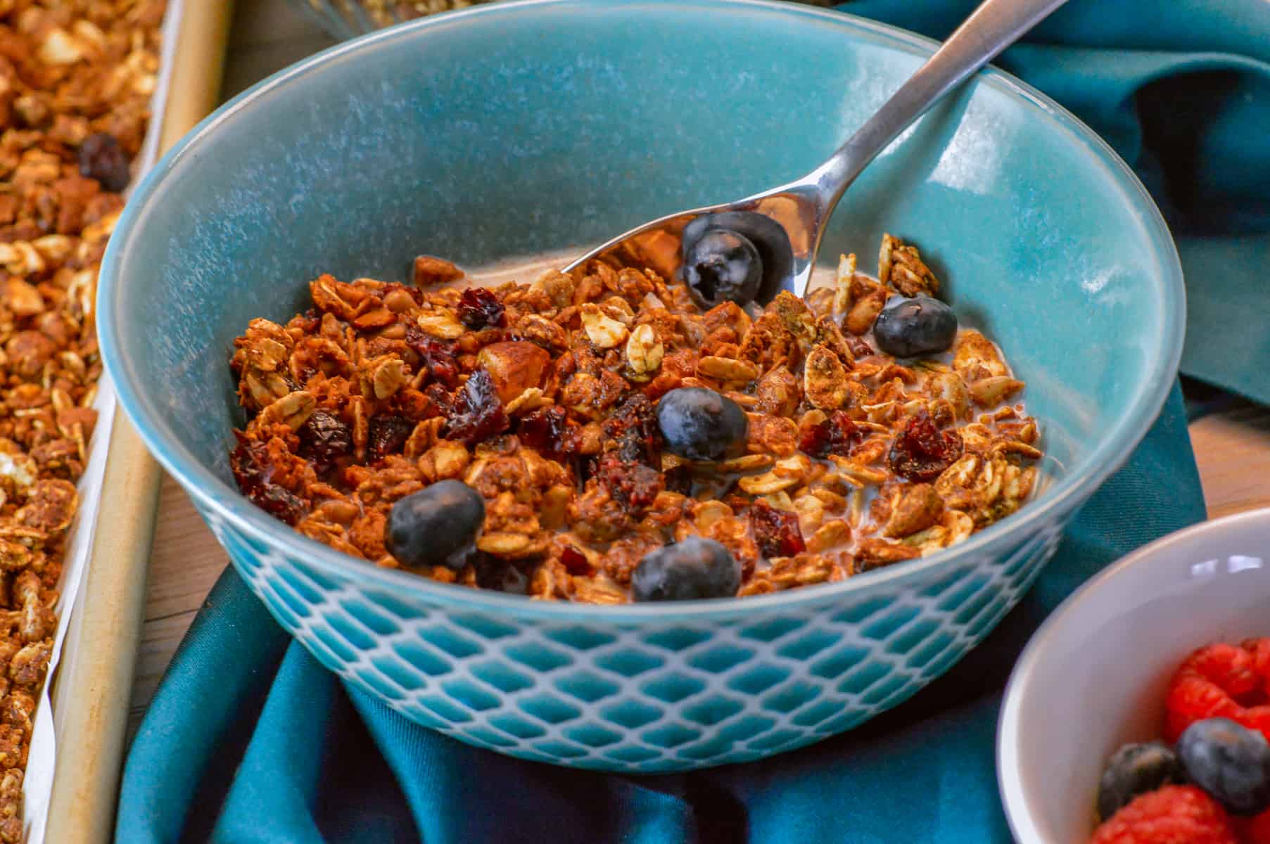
Operator: Please report the distance between the lens and the blueberry @ x=686, y=572.
Robot: About 10.6 inches
Operator: Say the depth of pixel x=743, y=498.
Robot: About 11.9 inches
Operator: Checking: how far is pixel x=30, y=474 from my camera right now?
Robot: About 13.2 inches
Operator: From where this photo was taken, how far away is pixel x=971, y=314?
Robot: About 13.6 inches
Operator: Tell me the distance from the viewpoint to pixel x=1241, y=265.
Robot: About 14.7 inches
Operator: how far is it the blueberry @ x=686, y=572 to pixel x=1241, y=265
Robot: About 6.2 inches
